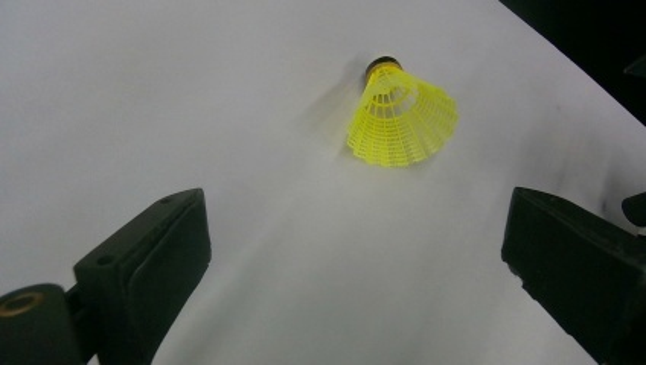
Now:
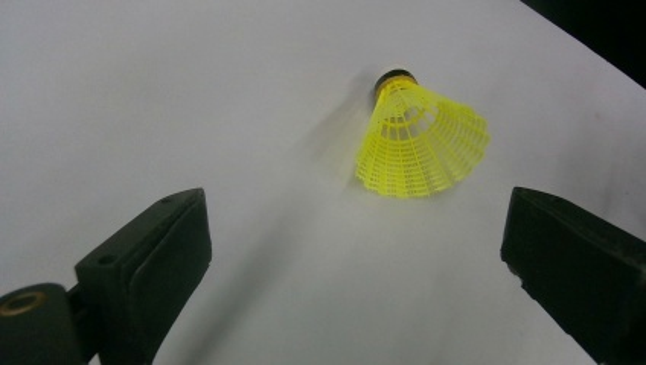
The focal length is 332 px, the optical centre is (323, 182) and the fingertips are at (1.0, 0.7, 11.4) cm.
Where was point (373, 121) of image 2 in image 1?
[363, 100]
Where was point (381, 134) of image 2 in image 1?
[370, 112]
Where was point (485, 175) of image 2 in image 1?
[456, 152]
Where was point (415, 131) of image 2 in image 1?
[398, 111]
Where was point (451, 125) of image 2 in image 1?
[429, 106]
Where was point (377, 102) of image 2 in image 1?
[367, 84]
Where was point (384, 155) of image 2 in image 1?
[371, 130]
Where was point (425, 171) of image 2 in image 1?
[406, 144]
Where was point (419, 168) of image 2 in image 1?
[401, 142]
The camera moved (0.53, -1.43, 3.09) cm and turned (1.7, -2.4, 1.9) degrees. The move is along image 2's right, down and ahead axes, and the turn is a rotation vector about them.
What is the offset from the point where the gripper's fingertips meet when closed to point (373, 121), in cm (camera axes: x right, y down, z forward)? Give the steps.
Match in image 1: (363, 100)
Lens distortion: small
Without the rotation = (363, 100) rotated by (-1.7, 2.4, -1.9) degrees = (374, 108)
Disparity in y = 108 - 121 = -13 px
Pixels from centre = 108 - 182 = -74 px
Depth = (focal length * move down - pixels from centre * move ahead) / disparity = (332 * (-1.43) - (-74) * 3.09) / (-13) = (-474.76 - (-228.66)) / (-13) = -246.1 / (-13) = 18.9 cm
Right of the camera = (x - centre x) * depth / focal length = (373 - 323) * 18.9 / 332 = 2.8 cm
Down from the camera = (y - centre y) * depth / focal length = (121 - 182) * 18.9 / 332 = -3.5 cm
From the fingertips = (right, down, depth) - fingertips = (2.8, -3.5, 18.9) - (1.0, 0.7, 11.4) = (1.8, -4.2, 7.5) cm
If I closed now, would that point be between the fingertips? no
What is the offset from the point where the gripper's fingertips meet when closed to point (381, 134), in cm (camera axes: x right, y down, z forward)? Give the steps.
Match in image 1: (370, 112)
Lens distortion: small
Without the rotation = (370, 112) rotated by (-1.7, 2.4, -1.9) degrees = (382, 120)
Disparity in y = 120 - 134 = -14 px
Pixels from centre = 120 - 182 = -62 px
Depth = (focal length * move down - pixels from centre * move ahead) / disparity = (332 * (-1.43) - (-62) * 3.09) / (-14) = (-474.76 - (-191.58)) / (-14) = -283.18 / (-14) = 20.2 cm
Right of the camera = (x - centre x) * depth / focal length = (381 - 323) * 20.2 / 332 = 3.5 cm
Down from the camera = (y - centre y) * depth / focal length = (134 - 182) * 20.2 / 332 = -2.9 cm
From the fingertips = (right, down, depth) - fingertips = (3.5, -2.9, 20.2) - (1.0, 0.7, 11.4) = (2.5, -3.6, 8.8) cm
If I closed now, would that point be between the fingertips? no
